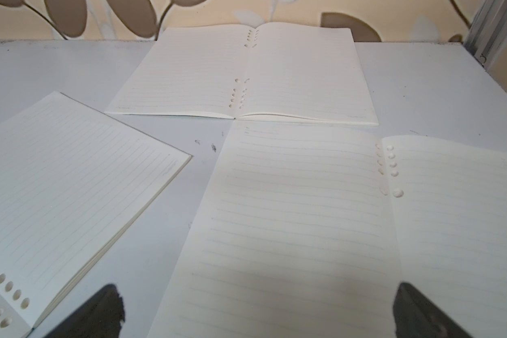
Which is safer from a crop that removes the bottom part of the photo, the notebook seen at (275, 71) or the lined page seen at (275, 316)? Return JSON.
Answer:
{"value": "the notebook"}
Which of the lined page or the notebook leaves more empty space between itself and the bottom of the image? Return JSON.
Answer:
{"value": "the notebook"}
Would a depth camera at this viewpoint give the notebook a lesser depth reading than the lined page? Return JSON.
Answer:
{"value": "no"}
